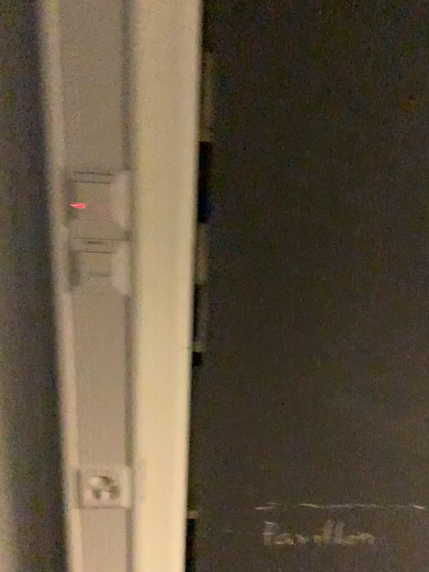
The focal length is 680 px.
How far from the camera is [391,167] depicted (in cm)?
112

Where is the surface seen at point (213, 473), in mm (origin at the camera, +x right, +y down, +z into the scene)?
(-2, 374, 1355)

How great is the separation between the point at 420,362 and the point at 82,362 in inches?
24.9

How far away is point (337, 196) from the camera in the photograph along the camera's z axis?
114 centimetres

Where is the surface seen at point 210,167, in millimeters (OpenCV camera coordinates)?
(-7, -189, 1084)

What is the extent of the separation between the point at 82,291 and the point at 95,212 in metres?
0.13

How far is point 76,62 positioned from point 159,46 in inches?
4.7

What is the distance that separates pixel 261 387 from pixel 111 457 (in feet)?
1.01

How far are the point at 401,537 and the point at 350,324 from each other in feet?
1.77

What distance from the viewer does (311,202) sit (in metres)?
1.14

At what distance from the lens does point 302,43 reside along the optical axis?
104 cm

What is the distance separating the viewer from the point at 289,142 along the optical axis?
1.10 m

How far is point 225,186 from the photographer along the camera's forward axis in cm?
112

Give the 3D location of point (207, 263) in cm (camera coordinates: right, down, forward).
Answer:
(-1, -4, 117)

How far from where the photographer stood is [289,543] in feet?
4.71

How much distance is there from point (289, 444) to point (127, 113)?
2.39ft

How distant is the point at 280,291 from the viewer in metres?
1.20

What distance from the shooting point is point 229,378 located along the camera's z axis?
1271 millimetres
